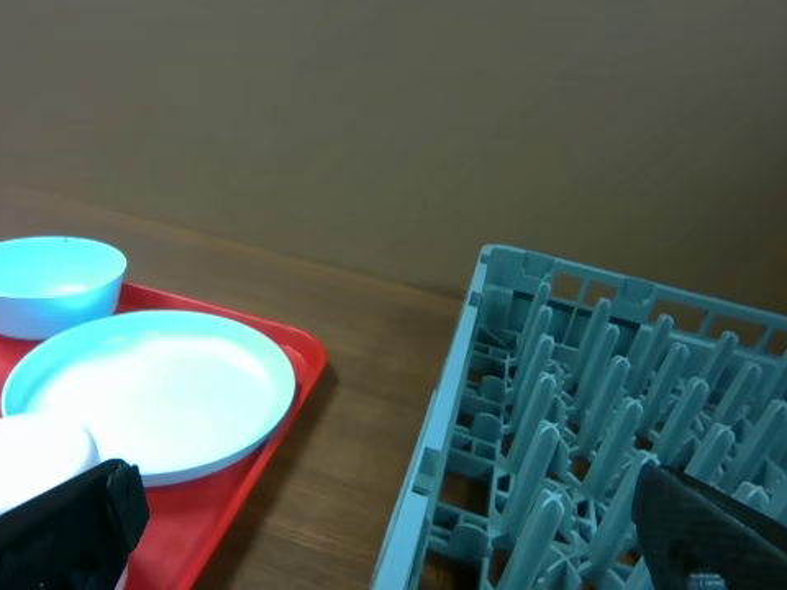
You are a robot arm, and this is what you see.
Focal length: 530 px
### Relative to the gripper, is the plate at (174, 382) on the left?
yes

### Is the blue bowl at (58, 302) left or right of the robot hand?
left

### How far does the TCP still need to travel forward to reach the level of the plate at (174, 382)? Give it in cm. Just the number.
25.9

